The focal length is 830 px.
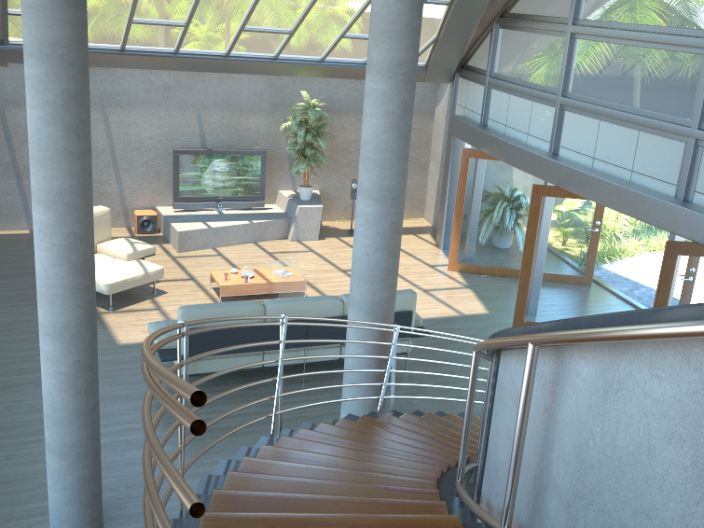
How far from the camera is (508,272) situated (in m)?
13.1

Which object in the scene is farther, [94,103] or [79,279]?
[94,103]

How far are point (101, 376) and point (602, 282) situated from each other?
20.6ft

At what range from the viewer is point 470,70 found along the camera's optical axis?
13811 millimetres

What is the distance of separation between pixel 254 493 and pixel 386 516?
2.03 ft

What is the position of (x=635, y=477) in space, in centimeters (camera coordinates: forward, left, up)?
(223, -78, -59)

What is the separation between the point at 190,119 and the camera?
1408 centimetres

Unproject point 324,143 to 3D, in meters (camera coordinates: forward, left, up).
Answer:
(13.92, 0.46, 2.02)

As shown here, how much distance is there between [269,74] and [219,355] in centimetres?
630

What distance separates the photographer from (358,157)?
15.4 metres

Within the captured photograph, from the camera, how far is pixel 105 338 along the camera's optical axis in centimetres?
977

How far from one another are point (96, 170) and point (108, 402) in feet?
21.2

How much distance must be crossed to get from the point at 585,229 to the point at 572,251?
1.09 feet

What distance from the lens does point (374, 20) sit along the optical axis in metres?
5.99

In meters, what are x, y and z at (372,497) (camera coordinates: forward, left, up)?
(3.42, -0.09, -0.97)

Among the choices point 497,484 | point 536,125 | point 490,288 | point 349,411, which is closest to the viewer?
point 497,484

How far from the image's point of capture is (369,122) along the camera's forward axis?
243 inches

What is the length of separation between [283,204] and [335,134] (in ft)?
5.37

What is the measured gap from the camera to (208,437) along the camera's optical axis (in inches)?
305

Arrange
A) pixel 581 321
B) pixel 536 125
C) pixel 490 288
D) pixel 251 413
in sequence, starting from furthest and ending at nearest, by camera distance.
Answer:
1. pixel 490 288
2. pixel 536 125
3. pixel 251 413
4. pixel 581 321

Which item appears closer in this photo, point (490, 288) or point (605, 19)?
point (605, 19)

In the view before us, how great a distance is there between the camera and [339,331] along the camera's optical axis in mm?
8946

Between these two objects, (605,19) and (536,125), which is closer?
(605,19)
